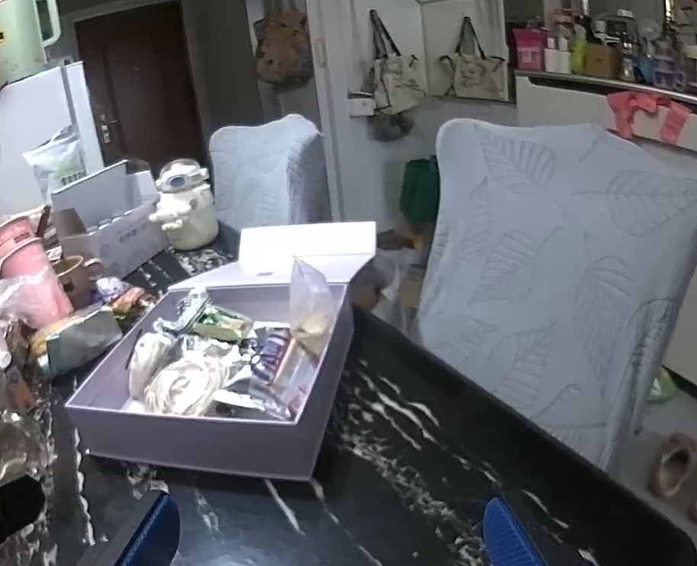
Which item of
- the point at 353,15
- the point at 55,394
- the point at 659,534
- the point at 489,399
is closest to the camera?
the point at 659,534

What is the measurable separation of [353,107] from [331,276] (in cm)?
176.9

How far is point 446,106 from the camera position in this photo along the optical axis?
93.96 inches

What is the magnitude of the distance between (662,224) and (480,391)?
31.0 centimetres

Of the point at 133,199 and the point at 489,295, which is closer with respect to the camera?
the point at 489,295

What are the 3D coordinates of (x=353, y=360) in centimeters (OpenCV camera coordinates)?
(0.5, 7.8, 46.8)

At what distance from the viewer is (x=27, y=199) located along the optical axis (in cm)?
95.4

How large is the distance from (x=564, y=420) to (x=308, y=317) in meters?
0.373

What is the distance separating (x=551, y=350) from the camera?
22.74 inches

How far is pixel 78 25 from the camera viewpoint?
293.4 cm

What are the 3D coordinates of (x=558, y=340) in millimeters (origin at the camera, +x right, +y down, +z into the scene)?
(276, 67, 571)

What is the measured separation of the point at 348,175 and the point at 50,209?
5.690ft

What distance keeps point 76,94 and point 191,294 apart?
839 mm

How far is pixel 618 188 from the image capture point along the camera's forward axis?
1.736 feet

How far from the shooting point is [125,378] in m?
0.436

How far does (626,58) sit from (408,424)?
1598 mm

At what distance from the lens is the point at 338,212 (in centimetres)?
231.0

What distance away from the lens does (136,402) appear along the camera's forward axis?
428mm

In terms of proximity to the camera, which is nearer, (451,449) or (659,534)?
(659,534)

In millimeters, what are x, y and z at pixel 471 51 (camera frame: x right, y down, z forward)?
(679, -1317, 2342)

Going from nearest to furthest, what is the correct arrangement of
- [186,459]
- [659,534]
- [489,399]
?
[659,534] < [186,459] < [489,399]

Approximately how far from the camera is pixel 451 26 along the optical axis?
2267 millimetres
